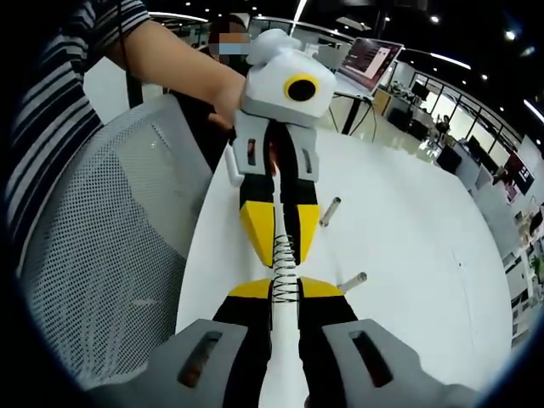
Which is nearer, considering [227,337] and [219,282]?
[227,337]

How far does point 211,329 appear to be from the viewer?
0.168 ft

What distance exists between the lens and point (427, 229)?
0.325m

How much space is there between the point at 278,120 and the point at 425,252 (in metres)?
0.377

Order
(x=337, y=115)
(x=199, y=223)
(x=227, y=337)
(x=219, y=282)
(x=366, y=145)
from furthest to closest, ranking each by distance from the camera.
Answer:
(x=337, y=115) > (x=366, y=145) > (x=199, y=223) > (x=219, y=282) > (x=227, y=337)

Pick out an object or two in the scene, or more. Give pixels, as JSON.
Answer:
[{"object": "mesh chair", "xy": [111, 239]}]

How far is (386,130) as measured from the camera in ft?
11.099

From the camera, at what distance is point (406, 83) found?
354.3 cm

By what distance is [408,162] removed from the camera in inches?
21.63

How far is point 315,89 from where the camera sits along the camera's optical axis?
120 mm

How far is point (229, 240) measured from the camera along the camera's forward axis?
24.0cm

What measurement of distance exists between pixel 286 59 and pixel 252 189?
0.104 m

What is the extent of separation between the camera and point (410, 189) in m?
0.421

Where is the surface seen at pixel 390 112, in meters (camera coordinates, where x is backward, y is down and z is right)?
(-3.729, -2.397, 2.981)

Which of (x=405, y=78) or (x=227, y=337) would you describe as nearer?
(x=227, y=337)

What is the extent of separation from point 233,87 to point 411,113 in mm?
5358

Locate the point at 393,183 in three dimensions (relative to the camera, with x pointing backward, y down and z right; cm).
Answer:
(-41.9, -5.1, 30.9)
